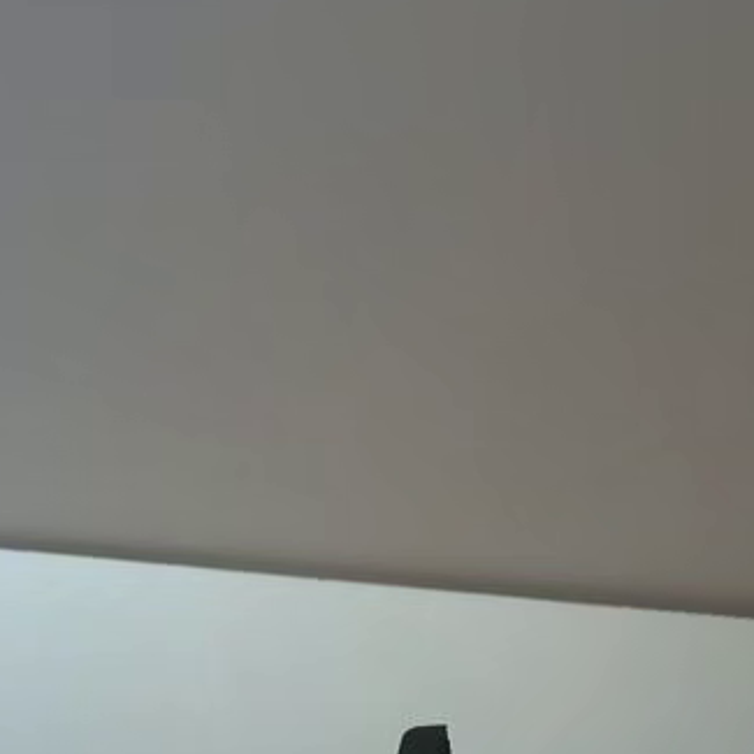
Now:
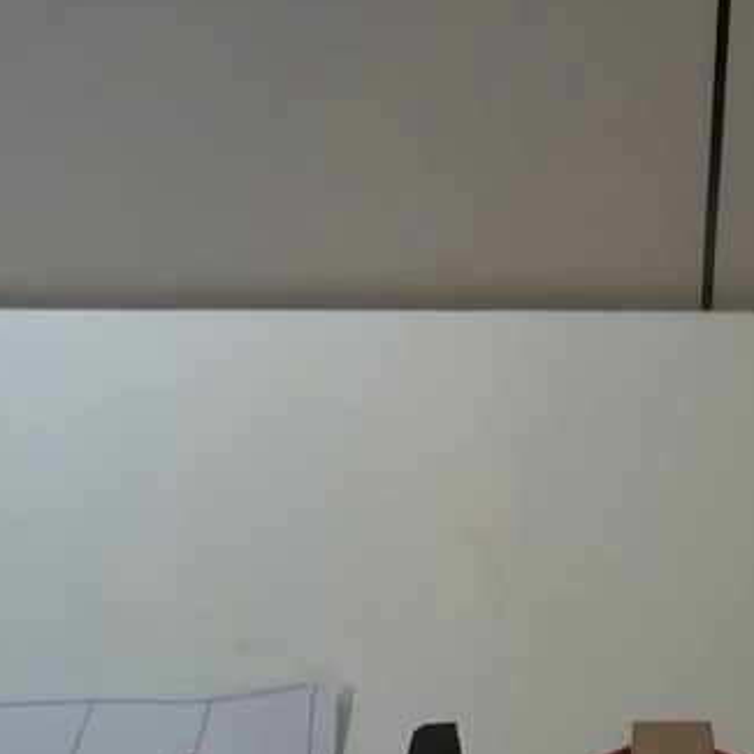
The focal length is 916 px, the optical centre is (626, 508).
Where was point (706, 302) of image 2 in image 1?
out of view
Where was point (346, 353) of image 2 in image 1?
[465, 634]
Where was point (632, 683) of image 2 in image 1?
out of view
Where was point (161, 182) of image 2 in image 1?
[328, 474]
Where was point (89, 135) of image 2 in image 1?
[278, 435]
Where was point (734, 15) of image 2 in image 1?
out of view
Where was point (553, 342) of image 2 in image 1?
[644, 638]
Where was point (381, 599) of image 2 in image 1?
out of view
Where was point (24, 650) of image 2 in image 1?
out of view
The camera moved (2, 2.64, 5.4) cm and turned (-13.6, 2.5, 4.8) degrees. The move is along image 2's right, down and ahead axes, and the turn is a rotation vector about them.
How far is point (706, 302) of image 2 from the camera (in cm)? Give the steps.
Match in image 1: out of view, so can't triangulate
Estimated depth: about 39.5 cm
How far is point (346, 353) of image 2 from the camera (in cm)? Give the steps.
Match in image 1: (465, 634)
Lens distortion: small
Corrected for the turn = (465, 634) rotated by (13.6, -2.5, -4.8) degrees = (426, 431)
Disparity in x = 426 - 346 = 80 px
Pixels from centre = 426 - 626 = -200 px
Depth = (focal length * move right - pixels from centre * move ahead) / disparity = (916 * 2 - (-200) * 5.4) / 80 = (1832 - (-1080)) / 80 = 2912 / 80 = 36.4 cm
